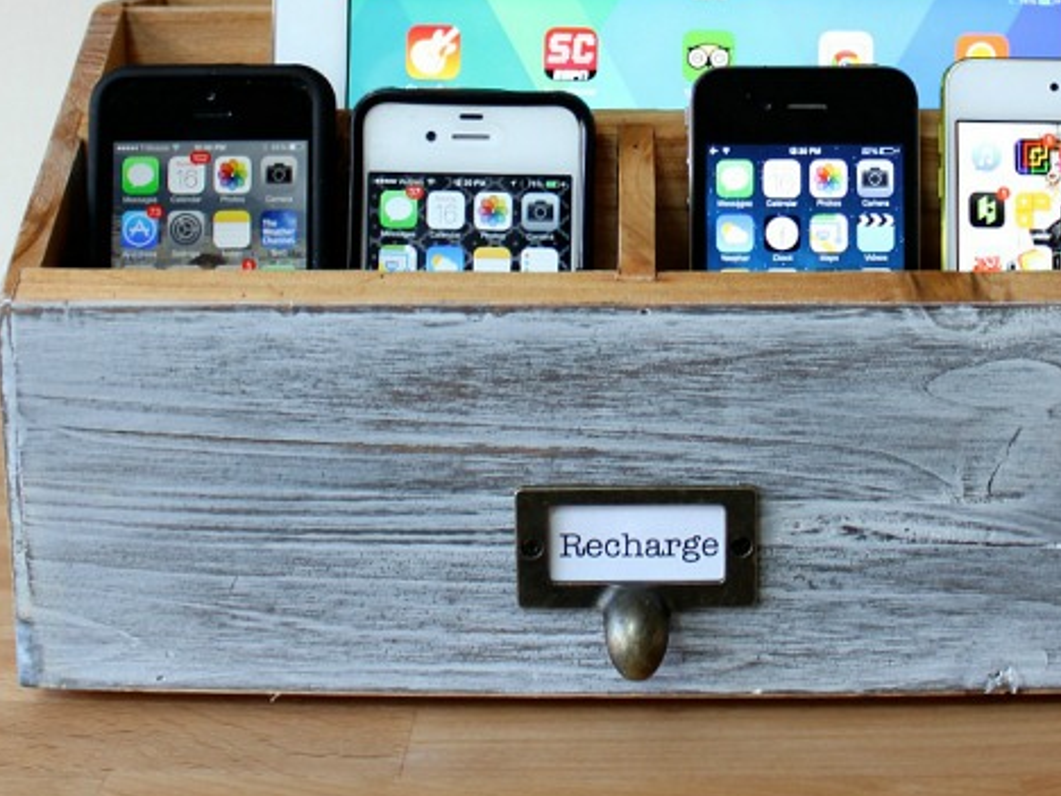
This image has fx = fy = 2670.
Q1. Estimate the distance from the camera to the antique brass knob near [635, 629].
A1. 63.7 centimetres

Q2. What depth would a depth sensor at the camera report for the wooden charging station box near [635, 384]?
A2. 63.8 centimetres

Q3. From this vantage point, how far off is the small white tablet near [676, 17]?
A3. 76.7 centimetres

Q4. Please report the distance between the lens and the white iphone near [472, 182].
A4. 69.2 centimetres

Q5. Please give distance of the antique brass knob near [635, 629] from the black iphone near [211, 168].
A5. 16.6 centimetres

Q6. Distance of the black iphone near [211, 168] from the lens?
A6. 69.1 centimetres

Q7. Camera distance of point [1046, 783]?
A7. 62.2 centimetres

